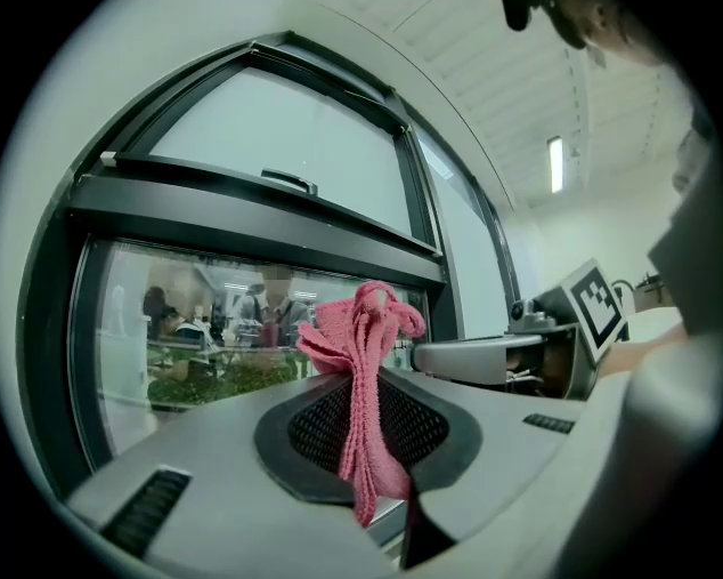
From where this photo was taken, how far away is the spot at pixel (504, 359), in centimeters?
9.4 centimeters.
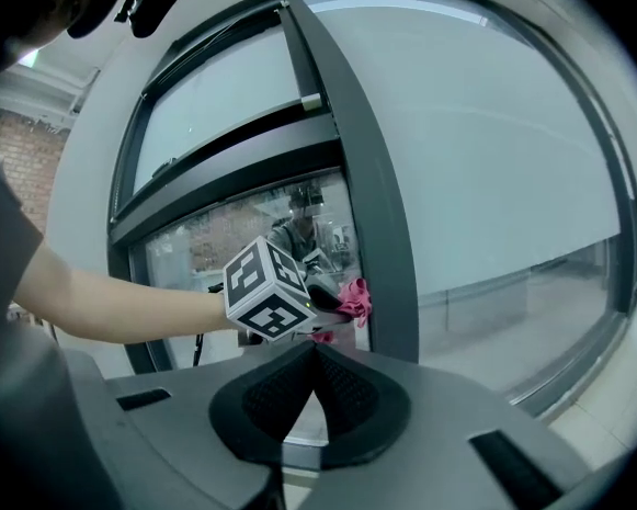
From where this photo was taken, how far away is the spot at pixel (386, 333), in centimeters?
21.2 centimeters.
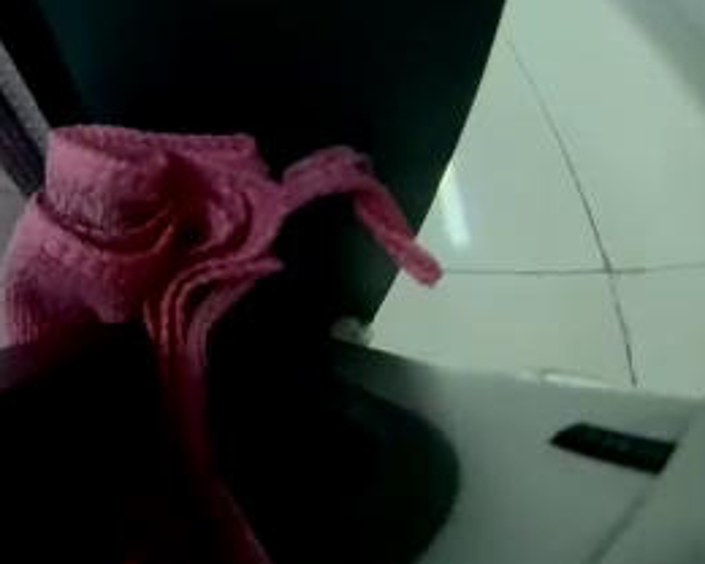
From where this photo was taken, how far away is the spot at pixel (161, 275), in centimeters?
9.7 centimeters.
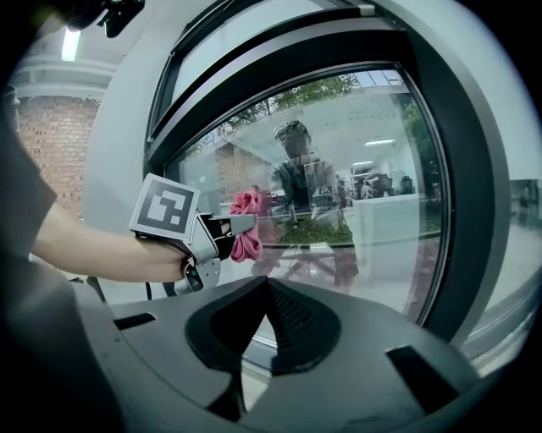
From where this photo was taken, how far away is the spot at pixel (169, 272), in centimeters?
11.6 centimeters.
